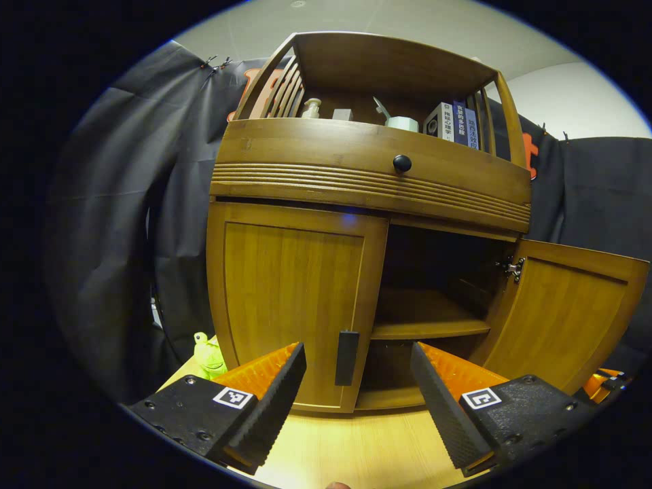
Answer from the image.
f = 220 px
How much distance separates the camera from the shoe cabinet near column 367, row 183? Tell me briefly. The depth is 284 millimetres.
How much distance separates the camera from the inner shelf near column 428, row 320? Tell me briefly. The depth is 396 millimetres.
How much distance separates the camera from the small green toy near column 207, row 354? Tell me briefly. The depth is 446 millimetres.
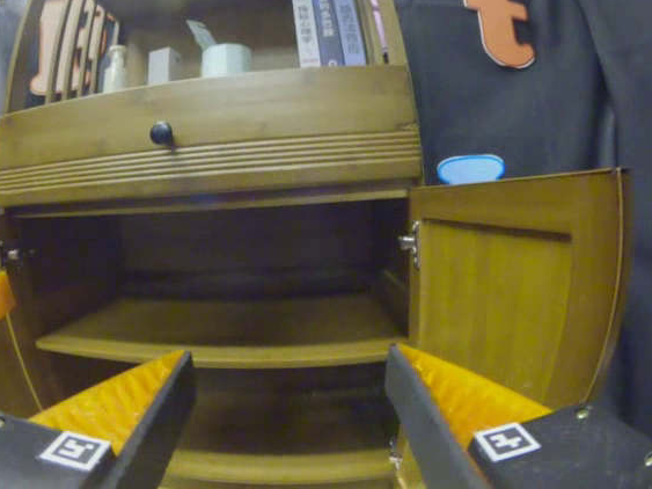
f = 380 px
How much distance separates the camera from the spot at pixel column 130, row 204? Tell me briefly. The depth is 360 millimetres.
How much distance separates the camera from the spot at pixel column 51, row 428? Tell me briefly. The depth is 73 millimetres.
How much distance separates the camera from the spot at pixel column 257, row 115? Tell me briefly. The depth is 352 millimetres.
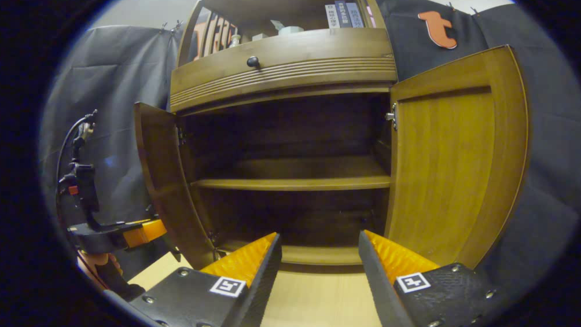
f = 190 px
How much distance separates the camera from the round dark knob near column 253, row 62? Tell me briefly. The depth is 343 millimetres.
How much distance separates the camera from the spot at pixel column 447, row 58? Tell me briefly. The depth is 558 millimetres.
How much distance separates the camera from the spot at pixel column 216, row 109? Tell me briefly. The depth is 422 millimetres.
